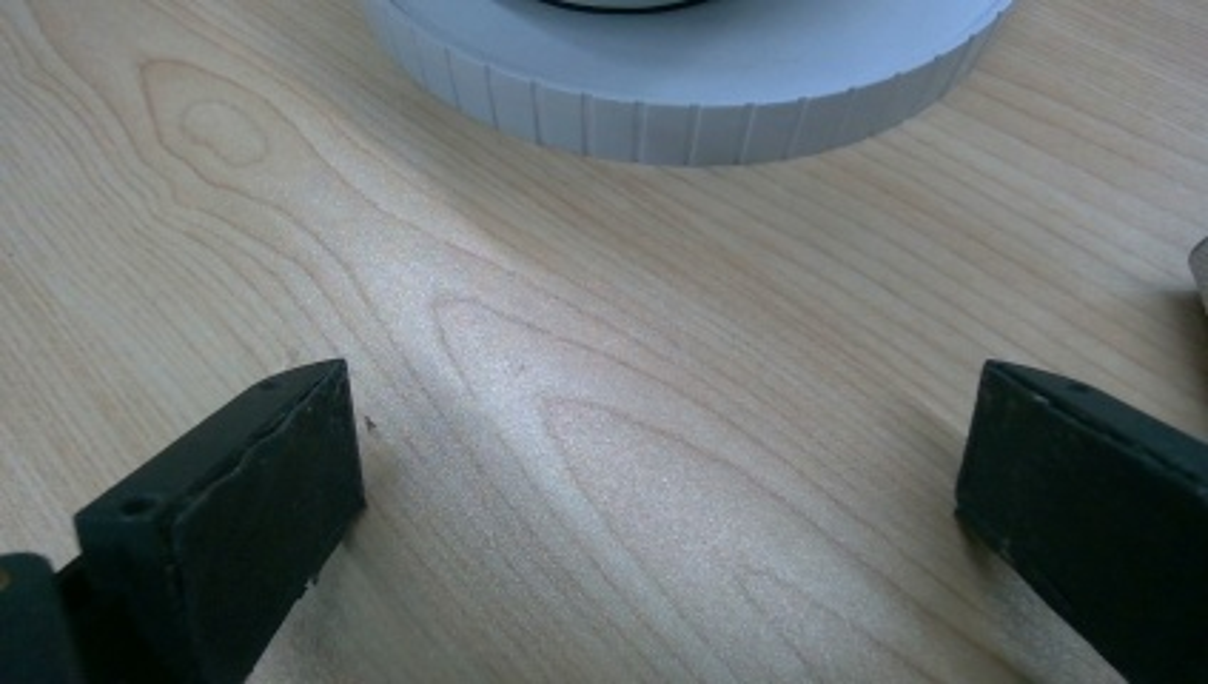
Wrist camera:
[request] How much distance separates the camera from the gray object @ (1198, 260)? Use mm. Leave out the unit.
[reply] 106
